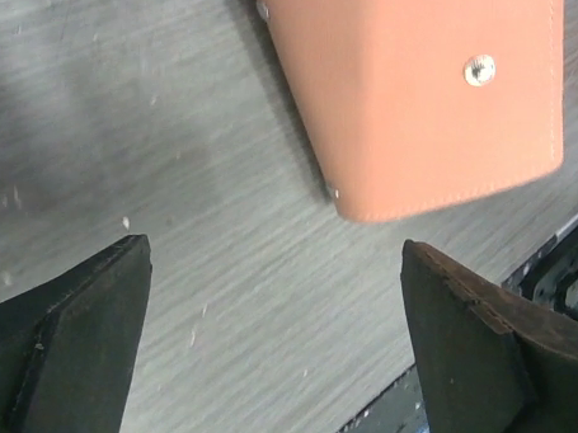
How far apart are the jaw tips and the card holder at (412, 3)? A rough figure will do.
8 cm

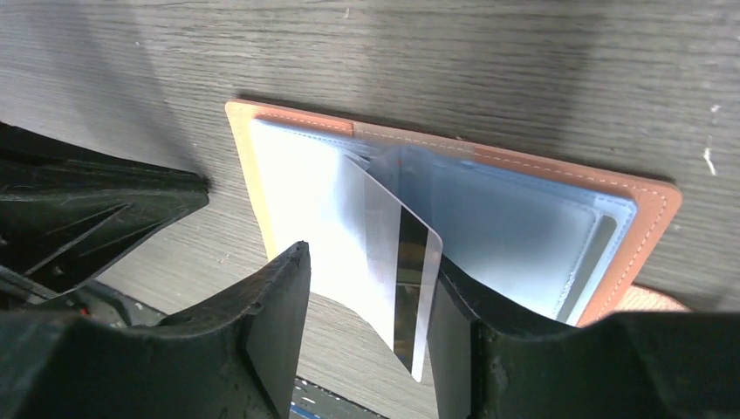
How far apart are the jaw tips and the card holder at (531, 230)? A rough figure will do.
6 cm

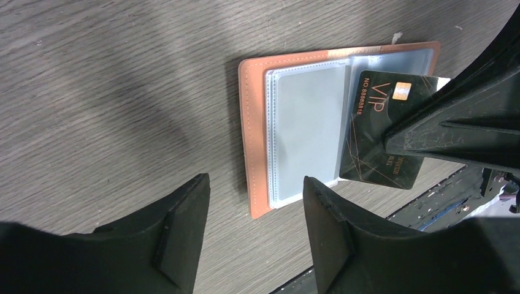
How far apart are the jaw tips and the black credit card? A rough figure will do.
10 cm

